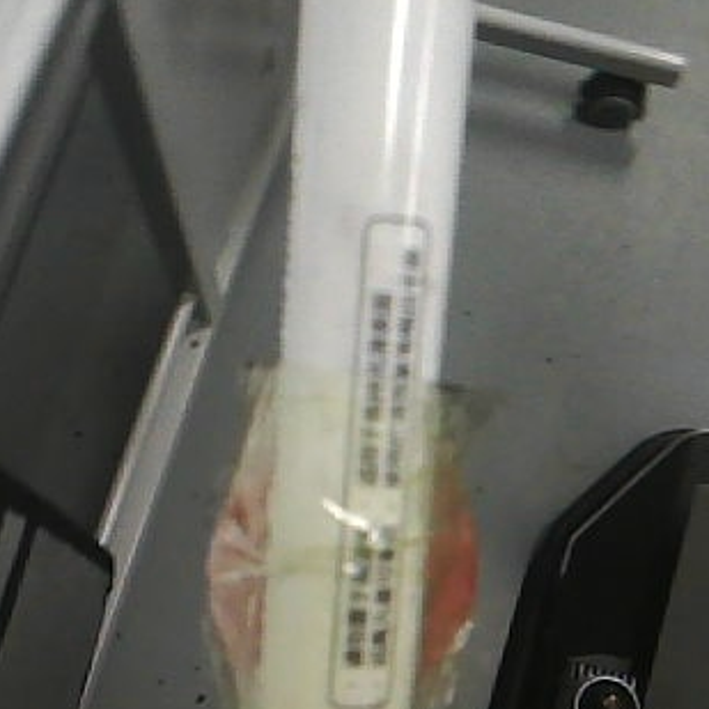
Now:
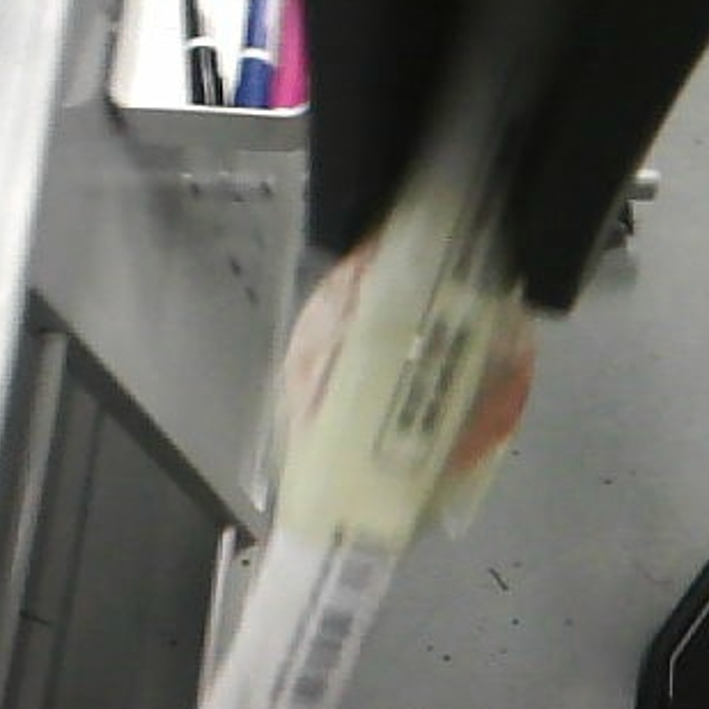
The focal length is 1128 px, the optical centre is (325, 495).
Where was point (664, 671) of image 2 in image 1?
[560, 549]
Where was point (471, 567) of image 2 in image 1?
hidden
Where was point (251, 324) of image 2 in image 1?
[250, 86]
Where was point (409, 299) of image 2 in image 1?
moved
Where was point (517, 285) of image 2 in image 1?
moved
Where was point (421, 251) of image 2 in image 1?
moved
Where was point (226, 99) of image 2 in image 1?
out of view
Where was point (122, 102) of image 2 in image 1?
out of view
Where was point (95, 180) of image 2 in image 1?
out of view
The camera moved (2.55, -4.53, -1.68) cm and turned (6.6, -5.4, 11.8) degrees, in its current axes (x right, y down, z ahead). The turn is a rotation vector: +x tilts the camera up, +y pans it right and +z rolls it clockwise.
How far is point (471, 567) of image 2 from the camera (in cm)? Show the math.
In image 1: hidden, so can't triangulate
Depth ≈ 108.1 cm
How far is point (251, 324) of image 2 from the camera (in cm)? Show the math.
In image 1: (250, 86)
Lens distortion: small
Corrected for the turn = (250, 86) rotated by (-6.6, 5.4, -11.8) degrees = (291, 241)
Parallax in y = 241 − 324 = -83 px
Pixels from centre = 241 − 495 = -254 px
Depth = (focal length × move down − pixels from centre × move ahead) ÷ parallax = (1128 × (-4.53) − (-254) × (-1.68)) ÷ (-83) = (-5109.84 − 426.72) ÷ (-83) = -5536.56 ÷ (-83) = 66.7 cm
